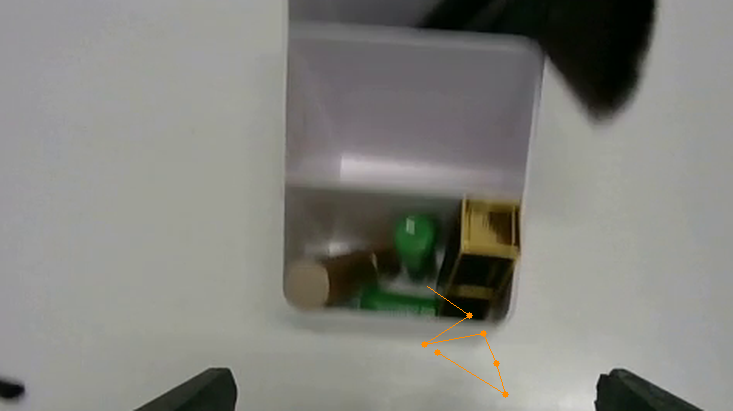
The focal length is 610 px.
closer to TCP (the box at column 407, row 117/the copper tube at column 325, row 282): The copper tube.
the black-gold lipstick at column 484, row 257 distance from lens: 226 mm.
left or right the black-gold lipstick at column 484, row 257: Right.
